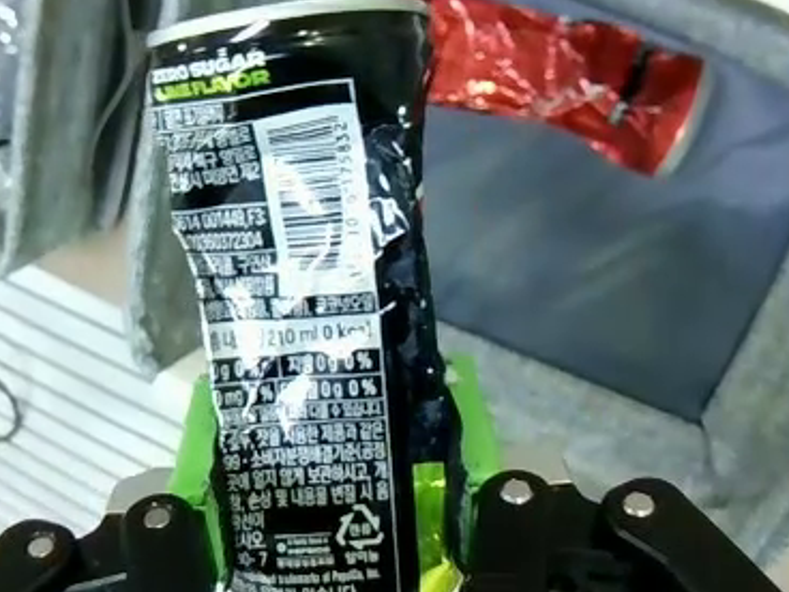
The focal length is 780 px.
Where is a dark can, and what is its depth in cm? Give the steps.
Position in the image: (286, 106)
Edge pixels: (202, 321), (431, 304)
Apparent size = sqrt((431 - 202)^2 + (321 - 304)^2) = 230 px
Real size ≈ 3.6 cm
Depth = focal length * real size / apparent size = 780 * 3.6 / 230 = 12.2 cm
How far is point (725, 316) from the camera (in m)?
0.311
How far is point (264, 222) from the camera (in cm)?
11.9
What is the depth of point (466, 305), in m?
0.355
